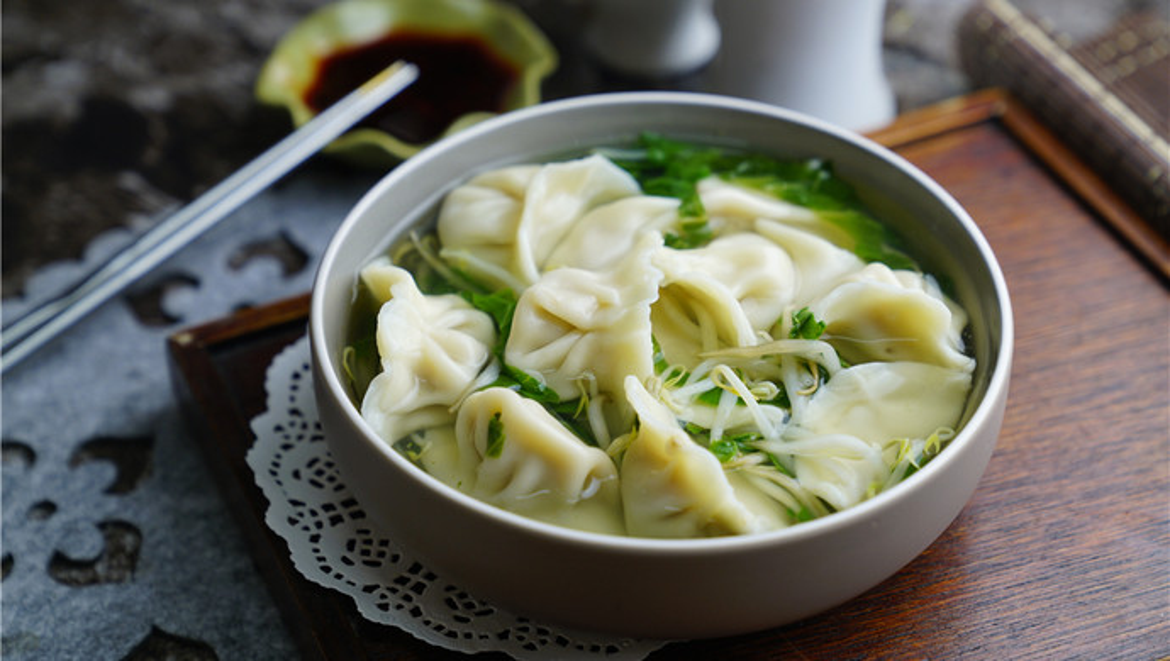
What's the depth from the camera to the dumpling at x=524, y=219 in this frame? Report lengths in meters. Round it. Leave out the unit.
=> 0.53
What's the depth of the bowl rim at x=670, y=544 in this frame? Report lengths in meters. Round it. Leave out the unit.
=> 0.42
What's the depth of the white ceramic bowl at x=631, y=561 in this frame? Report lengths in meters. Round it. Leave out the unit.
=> 0.42
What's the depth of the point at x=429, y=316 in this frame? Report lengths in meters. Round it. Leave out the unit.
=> 0.50
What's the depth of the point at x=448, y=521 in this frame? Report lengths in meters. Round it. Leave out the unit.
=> 0.44
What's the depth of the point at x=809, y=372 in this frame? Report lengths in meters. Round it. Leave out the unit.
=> 0.48
